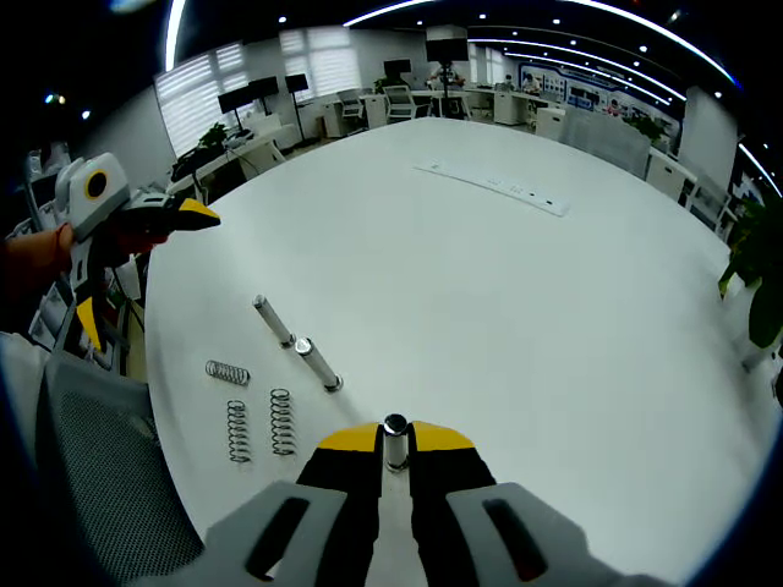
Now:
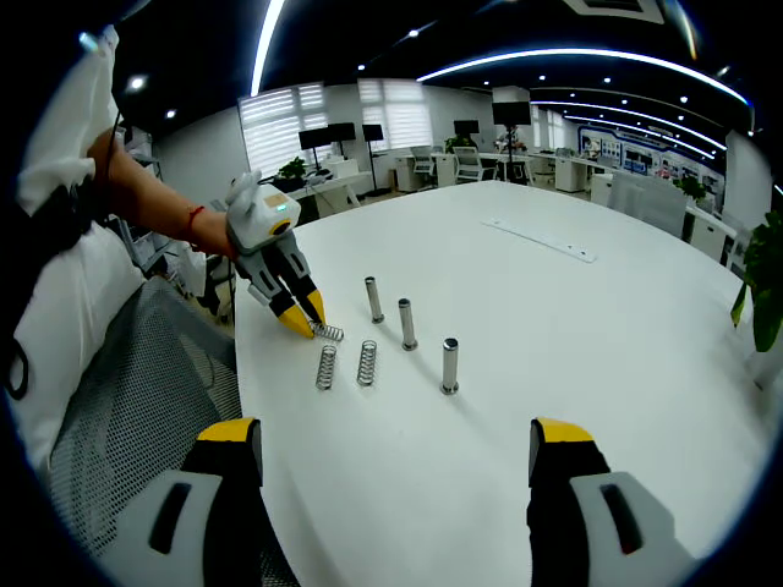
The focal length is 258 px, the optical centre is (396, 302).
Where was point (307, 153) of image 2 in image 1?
[228, 116]
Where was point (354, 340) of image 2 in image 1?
[263, 381]
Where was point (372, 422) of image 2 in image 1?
hidden
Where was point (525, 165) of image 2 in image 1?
[462, 100]
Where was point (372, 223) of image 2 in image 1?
[285, 185]
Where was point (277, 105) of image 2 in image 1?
[194, 74]
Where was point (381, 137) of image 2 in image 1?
[305, 86]
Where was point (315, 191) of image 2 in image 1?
[236, 155]
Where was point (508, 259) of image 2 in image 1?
[455, 218]
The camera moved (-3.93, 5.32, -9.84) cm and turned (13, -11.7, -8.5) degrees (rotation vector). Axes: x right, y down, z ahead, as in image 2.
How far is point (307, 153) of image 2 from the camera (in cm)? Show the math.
Match in image 1: (228, 116)
Lens distortion: too large to triangulate
Depth ≈ 391.1 cm
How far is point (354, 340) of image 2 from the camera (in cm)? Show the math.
Match in image 1: (263, 381)
Lens distortion: too large to triangulate
Depth ≈ 29.9 cm
